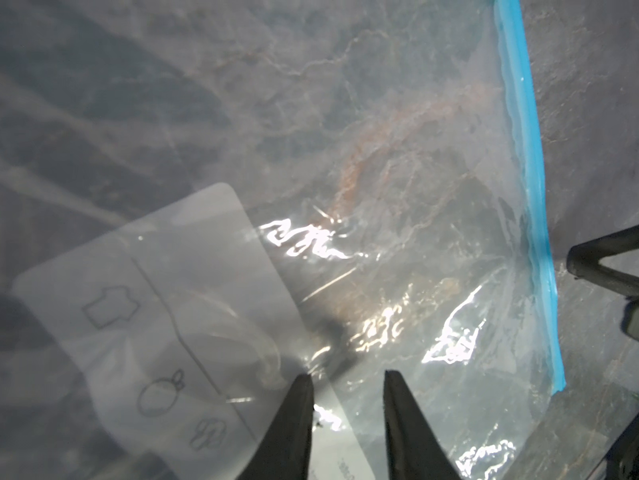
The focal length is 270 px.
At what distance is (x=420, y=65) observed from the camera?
0.330 ft

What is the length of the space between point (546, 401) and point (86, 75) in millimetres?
275

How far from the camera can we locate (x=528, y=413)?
0.17 m

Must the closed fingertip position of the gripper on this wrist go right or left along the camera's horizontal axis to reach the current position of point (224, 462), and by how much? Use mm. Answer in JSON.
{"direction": "left", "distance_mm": 39}

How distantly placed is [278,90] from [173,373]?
8.5cm

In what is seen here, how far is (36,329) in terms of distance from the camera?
71 millimetres

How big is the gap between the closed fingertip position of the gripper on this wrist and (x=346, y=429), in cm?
2.8

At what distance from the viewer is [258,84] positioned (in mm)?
81

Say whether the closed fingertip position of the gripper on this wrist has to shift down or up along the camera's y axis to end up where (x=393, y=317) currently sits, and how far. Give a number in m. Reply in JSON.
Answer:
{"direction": "up", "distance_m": 0.019}

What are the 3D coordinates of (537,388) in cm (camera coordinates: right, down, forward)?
(14.5, 9.2, 16.7)

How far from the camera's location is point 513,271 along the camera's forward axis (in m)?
0.14

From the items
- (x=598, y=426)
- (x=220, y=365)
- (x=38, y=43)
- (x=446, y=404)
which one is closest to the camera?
(x=38, y=43)

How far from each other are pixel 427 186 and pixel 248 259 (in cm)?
7.6

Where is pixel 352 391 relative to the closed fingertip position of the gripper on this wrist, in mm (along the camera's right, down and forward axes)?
(6, 8, 15)

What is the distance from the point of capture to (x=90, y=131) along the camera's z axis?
69 mm

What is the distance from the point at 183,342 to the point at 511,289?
0.16m

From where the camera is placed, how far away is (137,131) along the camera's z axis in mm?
73

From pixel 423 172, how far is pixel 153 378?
113 millimetres

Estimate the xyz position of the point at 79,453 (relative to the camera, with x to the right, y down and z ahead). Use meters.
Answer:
(-0.063, 0.053, 0.078)

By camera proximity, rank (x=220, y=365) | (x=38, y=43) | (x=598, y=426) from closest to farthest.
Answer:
(x=38, y=43) → (x=220, y=365) → (x=598, y=426)

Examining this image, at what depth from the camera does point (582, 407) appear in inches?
7.82

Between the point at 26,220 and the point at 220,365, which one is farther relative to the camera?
the point at 220,365

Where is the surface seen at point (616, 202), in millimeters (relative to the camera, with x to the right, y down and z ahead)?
(218, -26, 177)

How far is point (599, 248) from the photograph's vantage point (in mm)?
135

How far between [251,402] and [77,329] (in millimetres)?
53

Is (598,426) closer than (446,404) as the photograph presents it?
No
